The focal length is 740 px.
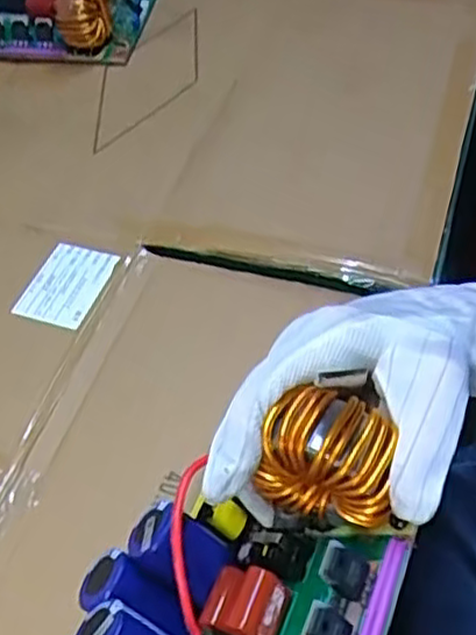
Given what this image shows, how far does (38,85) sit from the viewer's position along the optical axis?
0.664 m

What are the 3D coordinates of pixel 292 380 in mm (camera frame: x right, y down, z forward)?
(22, 25, 296)

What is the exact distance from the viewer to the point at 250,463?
11.11 inches

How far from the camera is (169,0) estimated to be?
0.744 metres

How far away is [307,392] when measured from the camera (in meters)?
0.296

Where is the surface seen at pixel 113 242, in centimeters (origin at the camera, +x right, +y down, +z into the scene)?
(-8.9, -5.4, 53.4)

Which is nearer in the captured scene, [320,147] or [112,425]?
[112,425]

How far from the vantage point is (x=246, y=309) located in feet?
1.608

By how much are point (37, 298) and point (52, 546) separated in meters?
0.175

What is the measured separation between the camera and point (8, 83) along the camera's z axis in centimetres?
66.9

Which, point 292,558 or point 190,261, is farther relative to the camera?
point 190,261

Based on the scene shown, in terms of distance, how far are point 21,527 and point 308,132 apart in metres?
0.585

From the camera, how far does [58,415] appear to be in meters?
0.442

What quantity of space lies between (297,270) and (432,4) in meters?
0.376

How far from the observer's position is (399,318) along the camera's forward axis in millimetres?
320

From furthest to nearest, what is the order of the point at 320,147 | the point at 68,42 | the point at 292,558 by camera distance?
1. the point at 320,147
2. the point at 68,42
3. the point at 292,558

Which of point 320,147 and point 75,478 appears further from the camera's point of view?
point 320,147

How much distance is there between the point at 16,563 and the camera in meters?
0.389

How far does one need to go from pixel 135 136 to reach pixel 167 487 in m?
0.313

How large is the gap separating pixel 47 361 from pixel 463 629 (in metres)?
0.307

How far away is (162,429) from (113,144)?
27.1cm

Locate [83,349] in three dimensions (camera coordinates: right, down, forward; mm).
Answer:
(-98, 20, 468)

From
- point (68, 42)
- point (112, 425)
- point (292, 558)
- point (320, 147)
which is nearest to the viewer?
point (292, 558)
